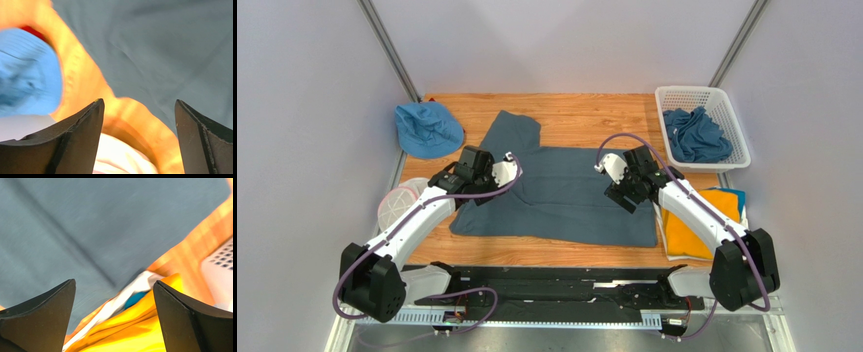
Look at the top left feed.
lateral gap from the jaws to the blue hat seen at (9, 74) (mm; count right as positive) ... -246
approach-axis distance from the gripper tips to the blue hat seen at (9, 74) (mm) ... 142
